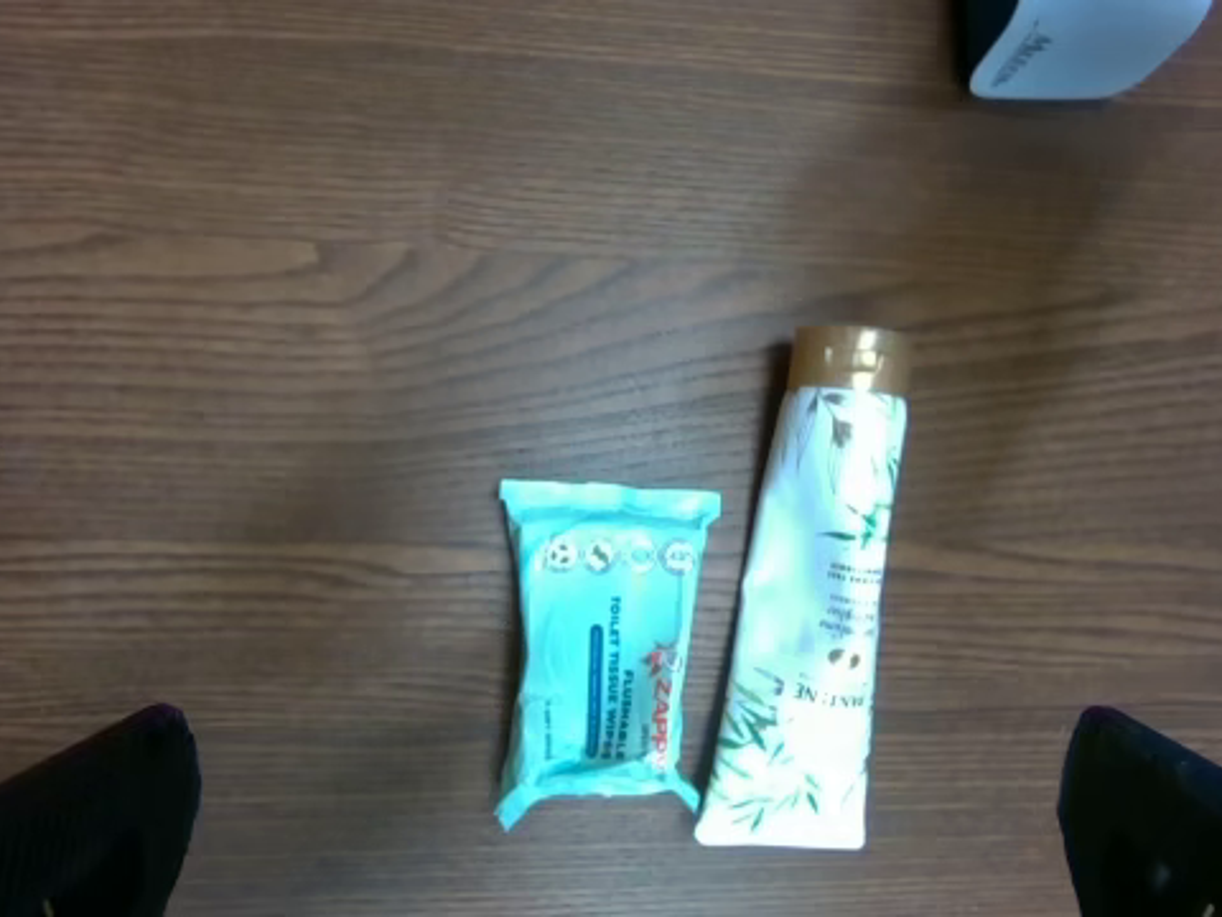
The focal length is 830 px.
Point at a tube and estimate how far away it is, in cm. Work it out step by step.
Pixel: (795, 734)
Endpoints: (779, 843), (830, 326)
Apparent size = sqrt((830 - 779)^2 + (843 - 326)^2) = 520 px
Actual size: about 20.6 cm
Distance from the camera = focal length * actual size / apparent size = 830 * 20.6 / 520 = 32.9 cm
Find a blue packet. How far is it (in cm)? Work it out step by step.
Pixel: (607, 538)
Endpoints: (607, 796), (609, 486)
Apparent size = sqrt((609 - 607)^2 + (796 - 486)^2) = 310 px
Actual size: about 11.8 cm
Distance from the camera = focal length * actual size / apparent size = 830 * 11.8 / 310 = 31.6 cm
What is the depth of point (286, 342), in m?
0.332
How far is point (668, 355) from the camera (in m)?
0.355
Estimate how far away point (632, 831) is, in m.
0.335
